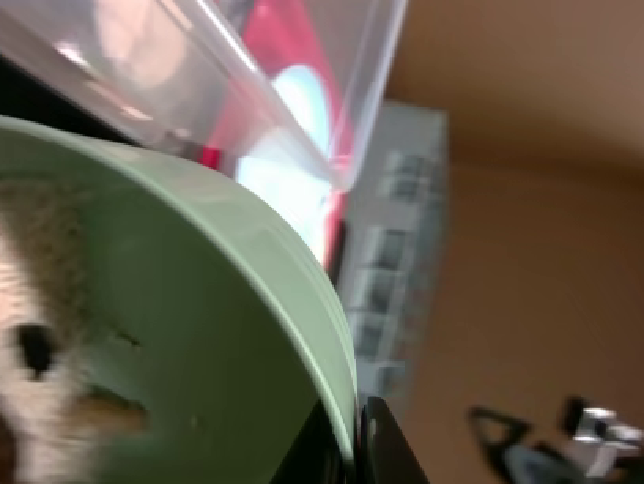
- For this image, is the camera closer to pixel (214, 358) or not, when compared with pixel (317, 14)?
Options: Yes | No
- Yes
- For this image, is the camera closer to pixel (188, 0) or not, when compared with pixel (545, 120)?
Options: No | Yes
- Yes
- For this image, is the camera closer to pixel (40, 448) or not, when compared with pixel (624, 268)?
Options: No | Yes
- Yes
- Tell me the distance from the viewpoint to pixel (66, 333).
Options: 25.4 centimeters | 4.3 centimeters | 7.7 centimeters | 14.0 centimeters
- 14.0 centimeters
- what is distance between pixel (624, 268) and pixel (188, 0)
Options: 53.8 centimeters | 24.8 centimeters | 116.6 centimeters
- 116.6 centimeters
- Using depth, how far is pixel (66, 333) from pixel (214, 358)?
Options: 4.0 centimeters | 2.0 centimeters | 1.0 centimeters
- 4.0 centimeters
